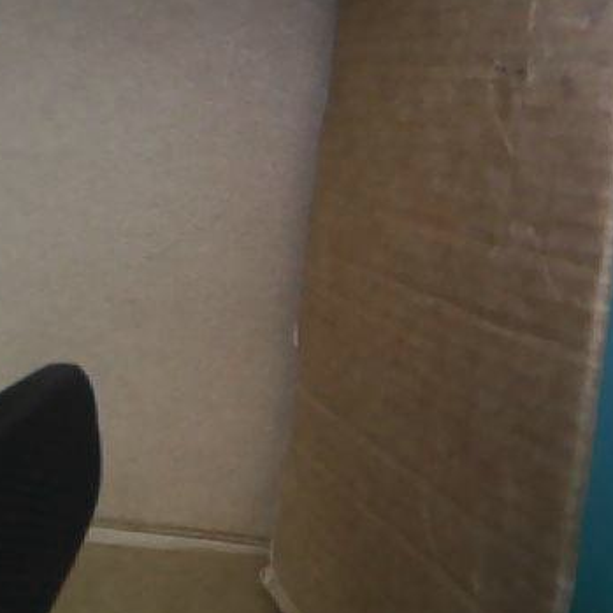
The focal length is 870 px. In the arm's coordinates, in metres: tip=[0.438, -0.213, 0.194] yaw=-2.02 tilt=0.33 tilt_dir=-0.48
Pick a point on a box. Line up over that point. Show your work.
Box: at (109, 46)
Where the gripper would land: (419, 311)
Offset right in the picture ~ -0.083 m
Offset up in the picture ~ 0.069 m
Picture right, in the arm's axes = (cos(yaw), sin(yaw)) = (cos(-2.02), sin(-2.02)) = (-0.434, -0.901)
Picture up, in the arm's axes = (-sin(yaw), cos(yaw)) = (0.901, -0.434)
Move = offset right * picture right + offset up * picture up = -0.083 * (-0.434, -0.901) + 0.069 * (0.901, -0.434) = (0.098, 0.045) m
Goal = tip + move = (0.438, -0.213) + (0.098, 0.045) = (0.536, -0.168) m
Length of the move = sqrt(0.098**2 + 0.045**2) = 0.108 m
Lined up before the move (within 0.02 m)? 0.108 >= 0.02, so no
